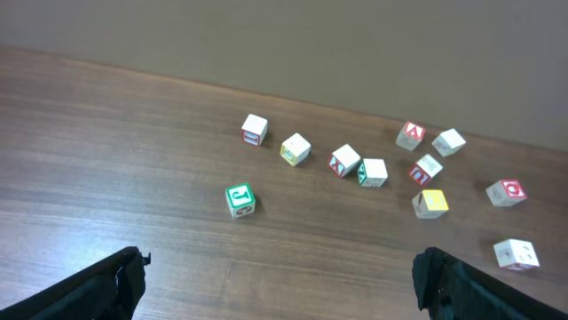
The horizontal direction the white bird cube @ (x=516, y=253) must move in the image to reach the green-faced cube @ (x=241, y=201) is left.
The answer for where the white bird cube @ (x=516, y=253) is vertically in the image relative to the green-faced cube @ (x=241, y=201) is down.
